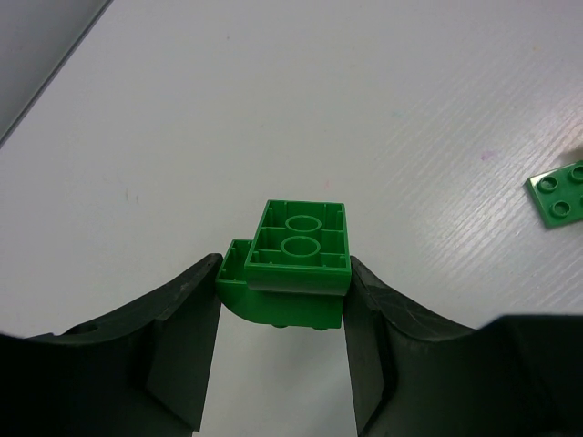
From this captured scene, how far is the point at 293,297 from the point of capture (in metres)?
0.123

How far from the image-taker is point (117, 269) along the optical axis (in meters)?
0.335

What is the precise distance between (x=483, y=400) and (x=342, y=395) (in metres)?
0.216

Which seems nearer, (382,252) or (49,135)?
(382,252)

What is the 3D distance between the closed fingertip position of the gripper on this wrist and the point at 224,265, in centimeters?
2.5

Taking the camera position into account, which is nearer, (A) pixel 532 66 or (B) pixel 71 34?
(A) pixel 532 66

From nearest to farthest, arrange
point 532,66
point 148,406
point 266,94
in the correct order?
1. point 148,406
2. point 532,66
3. point 266,94

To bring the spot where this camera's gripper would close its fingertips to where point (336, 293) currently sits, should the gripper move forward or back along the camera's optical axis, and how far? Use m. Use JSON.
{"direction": "back", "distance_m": 0.040}

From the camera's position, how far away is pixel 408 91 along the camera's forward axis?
25.6 centimetres

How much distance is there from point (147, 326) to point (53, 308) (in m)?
0.363

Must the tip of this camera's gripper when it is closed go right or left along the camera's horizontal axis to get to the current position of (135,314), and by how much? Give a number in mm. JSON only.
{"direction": "left", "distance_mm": 32}

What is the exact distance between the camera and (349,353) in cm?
12.4

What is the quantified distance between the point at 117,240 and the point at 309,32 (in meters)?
0.259

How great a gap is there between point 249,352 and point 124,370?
0.701ft

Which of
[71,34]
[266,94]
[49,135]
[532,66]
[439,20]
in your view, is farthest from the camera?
[71,34]

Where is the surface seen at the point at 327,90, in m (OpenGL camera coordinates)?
(0.027, 0.105, -0.282)

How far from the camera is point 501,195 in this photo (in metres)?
0.221

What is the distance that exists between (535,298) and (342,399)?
0.441ft

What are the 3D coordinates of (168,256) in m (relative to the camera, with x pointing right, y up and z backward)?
(-0.110, -0.029, -0.314)

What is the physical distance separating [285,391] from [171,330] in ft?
0.616

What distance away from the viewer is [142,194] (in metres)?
0.340

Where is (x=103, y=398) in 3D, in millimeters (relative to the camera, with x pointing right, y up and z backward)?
(-33, -30, -61)

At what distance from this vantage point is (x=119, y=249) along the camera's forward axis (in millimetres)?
339

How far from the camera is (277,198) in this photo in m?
0.282

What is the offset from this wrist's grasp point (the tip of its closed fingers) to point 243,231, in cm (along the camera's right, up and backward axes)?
(-3.5, 1.0, -13.9)

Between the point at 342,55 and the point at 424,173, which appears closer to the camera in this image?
the point at 424,173

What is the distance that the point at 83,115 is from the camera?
399mm
